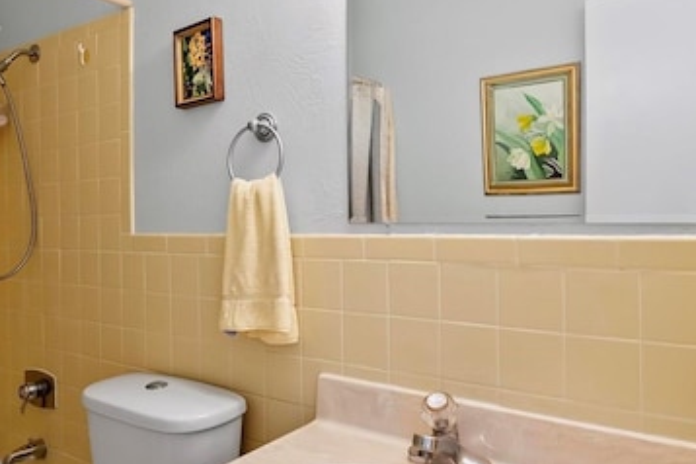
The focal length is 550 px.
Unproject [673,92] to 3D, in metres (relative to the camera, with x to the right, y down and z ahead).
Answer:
(0.46, -0.20, 0.81)

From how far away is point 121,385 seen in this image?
127 cm

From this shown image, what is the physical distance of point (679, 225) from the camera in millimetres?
819

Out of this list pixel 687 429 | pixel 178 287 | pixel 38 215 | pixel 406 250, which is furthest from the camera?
pixel 38 215

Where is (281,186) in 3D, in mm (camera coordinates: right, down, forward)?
(-147, -102, 1167)

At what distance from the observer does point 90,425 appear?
124 cm

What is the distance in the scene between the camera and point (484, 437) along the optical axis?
37.4 inches

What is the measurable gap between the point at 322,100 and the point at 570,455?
2.51 ft

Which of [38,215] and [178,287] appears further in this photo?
[38,215]

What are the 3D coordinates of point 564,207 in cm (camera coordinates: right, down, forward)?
(34, -4, 90)

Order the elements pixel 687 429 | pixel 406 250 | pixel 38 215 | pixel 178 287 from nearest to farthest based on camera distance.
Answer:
pixel 687 429 < pixel 406 250 < pixel 178 287 < pixel 38 215

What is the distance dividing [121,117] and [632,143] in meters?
1.24

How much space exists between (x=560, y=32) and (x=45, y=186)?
5.02ft

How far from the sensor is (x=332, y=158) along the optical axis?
3.65 feet

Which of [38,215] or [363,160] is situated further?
[38,215]

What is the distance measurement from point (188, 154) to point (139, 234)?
0.91ft

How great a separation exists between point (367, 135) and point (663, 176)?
0.50 meters

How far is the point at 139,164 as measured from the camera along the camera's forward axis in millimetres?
1444

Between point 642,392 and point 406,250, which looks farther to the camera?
point 406,250

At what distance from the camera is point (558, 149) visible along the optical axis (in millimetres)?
890

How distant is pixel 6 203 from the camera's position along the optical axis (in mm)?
1783

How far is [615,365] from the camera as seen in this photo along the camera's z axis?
0.86 metres

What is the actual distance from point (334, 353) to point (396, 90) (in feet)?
1.75
